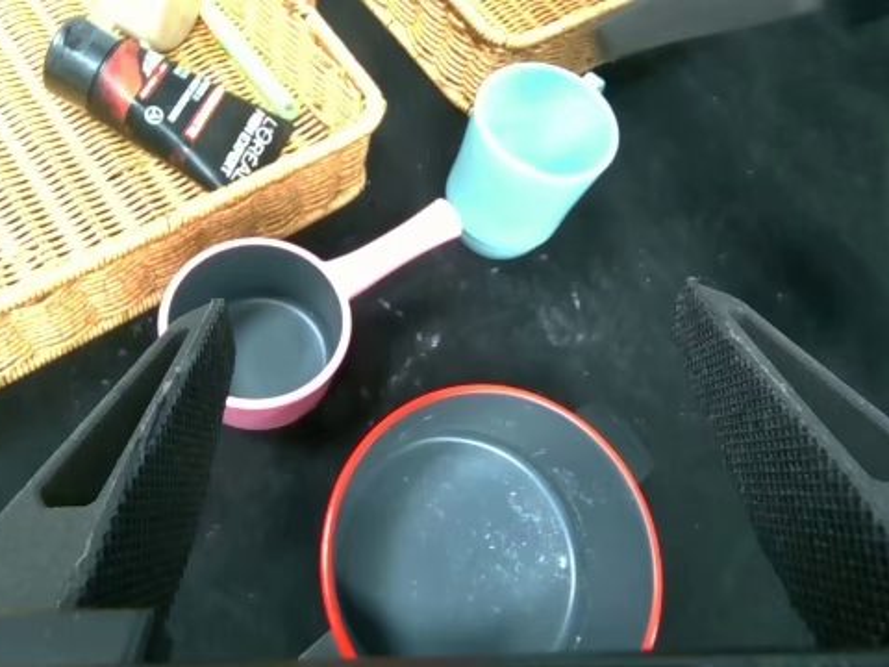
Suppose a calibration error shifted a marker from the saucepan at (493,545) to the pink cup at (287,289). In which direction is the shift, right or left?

Left.

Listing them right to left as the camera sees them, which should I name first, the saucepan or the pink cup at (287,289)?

The saucepan.

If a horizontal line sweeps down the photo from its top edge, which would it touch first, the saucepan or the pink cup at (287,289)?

The pink cup.

